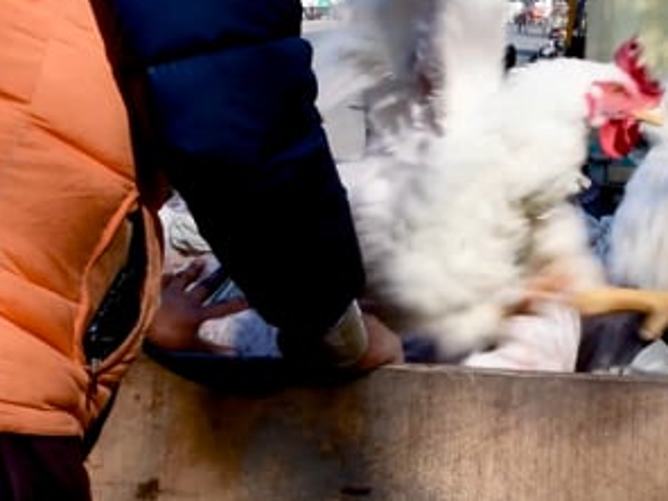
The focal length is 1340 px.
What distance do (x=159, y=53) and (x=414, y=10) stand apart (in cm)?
148

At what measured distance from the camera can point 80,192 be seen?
180cm

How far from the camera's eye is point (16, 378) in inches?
69.3

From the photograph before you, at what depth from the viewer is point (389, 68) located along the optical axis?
3.21 metres

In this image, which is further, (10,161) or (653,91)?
(653,91)

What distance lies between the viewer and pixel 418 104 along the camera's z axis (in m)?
3.21

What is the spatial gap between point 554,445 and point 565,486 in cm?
7

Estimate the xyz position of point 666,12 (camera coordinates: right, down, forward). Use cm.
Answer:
(275, -197, 1088)

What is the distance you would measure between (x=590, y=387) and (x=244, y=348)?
3.14 feet

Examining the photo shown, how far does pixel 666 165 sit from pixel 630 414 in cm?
205

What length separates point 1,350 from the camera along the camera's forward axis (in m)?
1.75

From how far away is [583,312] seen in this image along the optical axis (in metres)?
3.21

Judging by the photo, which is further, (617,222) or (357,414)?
(617,222)

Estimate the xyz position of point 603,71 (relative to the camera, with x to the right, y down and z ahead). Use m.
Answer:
(0.71, -0.47, 3.46)

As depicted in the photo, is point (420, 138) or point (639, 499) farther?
point (420, 138)

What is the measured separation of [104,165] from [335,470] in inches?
26.3

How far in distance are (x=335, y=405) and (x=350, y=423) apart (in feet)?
0.13

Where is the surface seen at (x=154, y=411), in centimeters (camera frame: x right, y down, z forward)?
(-30, 27, 224)

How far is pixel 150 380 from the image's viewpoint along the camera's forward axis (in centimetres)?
224

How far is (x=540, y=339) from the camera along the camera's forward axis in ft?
9.97

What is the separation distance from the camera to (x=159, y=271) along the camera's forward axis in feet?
6.65

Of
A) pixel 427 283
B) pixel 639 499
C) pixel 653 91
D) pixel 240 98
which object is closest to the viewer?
pixel 240 98

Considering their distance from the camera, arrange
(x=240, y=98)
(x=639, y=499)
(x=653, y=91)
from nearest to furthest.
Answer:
1. (x=240, y=98)
2. (x=639, y=499)
3. (x=653, y=91)
